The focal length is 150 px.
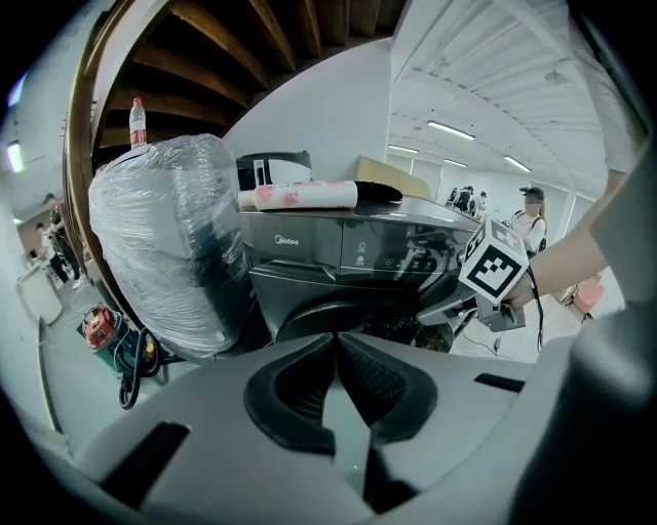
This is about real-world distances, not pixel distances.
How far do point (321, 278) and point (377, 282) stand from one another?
0.361 feet

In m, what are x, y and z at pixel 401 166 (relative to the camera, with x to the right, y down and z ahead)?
(2.531, -3.316, 4.691)

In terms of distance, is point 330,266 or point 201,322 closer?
point 330,266

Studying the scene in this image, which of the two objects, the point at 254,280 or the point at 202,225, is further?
the point at 202,225

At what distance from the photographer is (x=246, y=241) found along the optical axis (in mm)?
294

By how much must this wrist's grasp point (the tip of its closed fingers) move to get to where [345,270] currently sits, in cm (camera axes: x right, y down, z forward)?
(2.1, -3.4, 17.9)

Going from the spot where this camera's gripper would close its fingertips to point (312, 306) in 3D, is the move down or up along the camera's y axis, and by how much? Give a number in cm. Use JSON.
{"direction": "down", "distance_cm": 5.3}

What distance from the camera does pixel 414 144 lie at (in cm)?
380.6

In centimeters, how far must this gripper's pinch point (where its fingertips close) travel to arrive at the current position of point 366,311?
20.6

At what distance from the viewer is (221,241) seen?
1.764 ft

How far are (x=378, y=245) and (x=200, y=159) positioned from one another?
2.031 feet

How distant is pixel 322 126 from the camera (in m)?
1.191

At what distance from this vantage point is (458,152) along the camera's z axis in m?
3.318

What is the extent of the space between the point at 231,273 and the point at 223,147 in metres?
0.543

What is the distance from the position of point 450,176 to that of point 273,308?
675.4cm

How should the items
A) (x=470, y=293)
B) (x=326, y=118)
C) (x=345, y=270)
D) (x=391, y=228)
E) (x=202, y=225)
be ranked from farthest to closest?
(x=326, y=118)
(x=202, y=225)
(x=345, y=270)
(x=391, y=228)
(x=470, y=293)

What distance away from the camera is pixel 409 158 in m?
4.516

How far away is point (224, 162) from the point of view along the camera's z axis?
1.640 ft

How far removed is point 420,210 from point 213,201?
66.3cm

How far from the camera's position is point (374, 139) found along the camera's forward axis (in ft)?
4.190

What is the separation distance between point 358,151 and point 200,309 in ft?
5.651

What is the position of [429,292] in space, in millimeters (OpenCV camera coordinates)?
(205, 68, 284)

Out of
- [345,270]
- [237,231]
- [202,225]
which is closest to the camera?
[345,270]

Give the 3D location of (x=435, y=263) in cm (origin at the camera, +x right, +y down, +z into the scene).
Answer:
(20.3, 0.6, 26.4)

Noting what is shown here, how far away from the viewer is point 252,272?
12.99 inches

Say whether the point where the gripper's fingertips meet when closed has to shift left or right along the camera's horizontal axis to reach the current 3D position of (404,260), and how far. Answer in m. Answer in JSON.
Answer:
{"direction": "right", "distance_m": 0.129}
